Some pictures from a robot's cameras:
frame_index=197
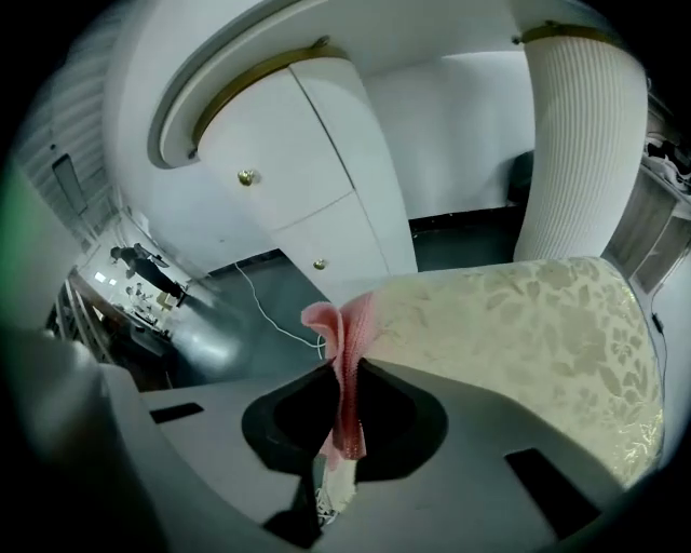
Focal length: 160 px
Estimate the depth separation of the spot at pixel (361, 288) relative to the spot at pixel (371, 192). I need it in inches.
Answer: 6.0
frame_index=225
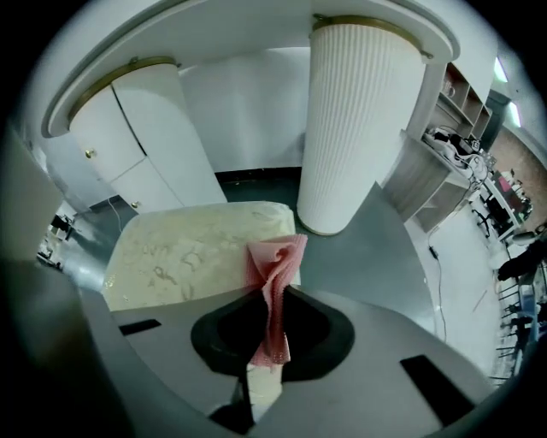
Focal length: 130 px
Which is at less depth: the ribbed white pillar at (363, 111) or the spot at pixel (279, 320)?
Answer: spot at pixel (279, 320)
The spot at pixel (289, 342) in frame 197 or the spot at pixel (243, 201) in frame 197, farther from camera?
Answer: spot at pixel (289, 342) in frame 197
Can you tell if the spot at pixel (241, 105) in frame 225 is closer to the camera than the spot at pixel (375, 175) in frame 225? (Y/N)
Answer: N.
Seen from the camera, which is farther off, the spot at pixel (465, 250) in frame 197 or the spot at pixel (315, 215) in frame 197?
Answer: spot at pixel (465, 250) in frame 197
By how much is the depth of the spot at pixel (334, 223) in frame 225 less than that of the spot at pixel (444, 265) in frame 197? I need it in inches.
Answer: 5.3
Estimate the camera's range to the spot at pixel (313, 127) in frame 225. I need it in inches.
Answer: 12.8
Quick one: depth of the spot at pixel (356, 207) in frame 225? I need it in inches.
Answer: 17.7
